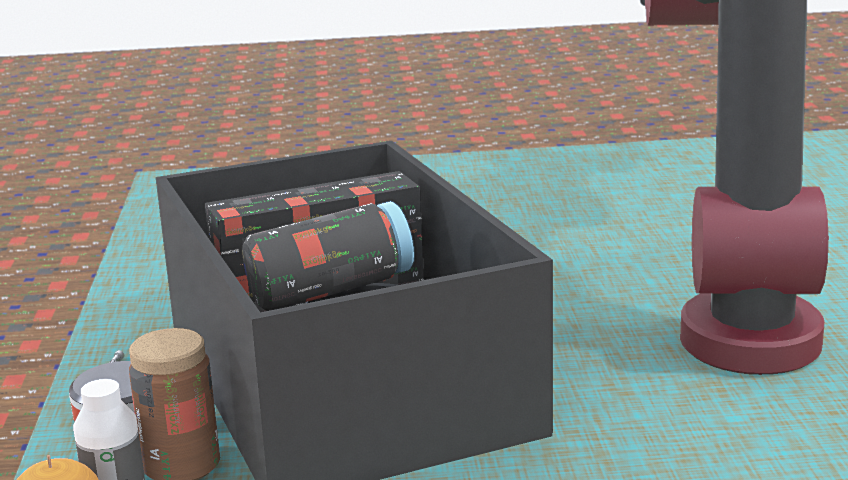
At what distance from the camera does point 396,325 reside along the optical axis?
1.03 metres

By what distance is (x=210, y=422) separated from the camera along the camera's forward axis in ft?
3.52

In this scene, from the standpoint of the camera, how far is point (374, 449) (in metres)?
1.06

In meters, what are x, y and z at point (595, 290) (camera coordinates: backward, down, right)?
(-1.416, 0.056, 0.191)

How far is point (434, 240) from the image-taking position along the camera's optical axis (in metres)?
1.29

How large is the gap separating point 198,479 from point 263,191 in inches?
14.49

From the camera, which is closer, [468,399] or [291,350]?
[291,350]

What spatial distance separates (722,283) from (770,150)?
0.437ft

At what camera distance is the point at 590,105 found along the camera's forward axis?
4.44m

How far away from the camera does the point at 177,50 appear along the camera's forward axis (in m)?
5.46

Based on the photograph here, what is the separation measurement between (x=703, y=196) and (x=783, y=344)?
0.523ft

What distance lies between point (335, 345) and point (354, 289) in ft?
0.60

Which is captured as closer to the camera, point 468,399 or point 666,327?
point 468,399

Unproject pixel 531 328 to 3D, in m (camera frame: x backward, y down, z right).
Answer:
(-1.080, 0.075, 0.091)

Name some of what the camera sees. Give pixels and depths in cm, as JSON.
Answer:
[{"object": "bottle", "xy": [108, 433], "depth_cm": 101.5}]

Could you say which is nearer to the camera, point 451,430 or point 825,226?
point 451,430

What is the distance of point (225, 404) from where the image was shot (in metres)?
1.15

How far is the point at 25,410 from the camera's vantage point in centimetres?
254.5
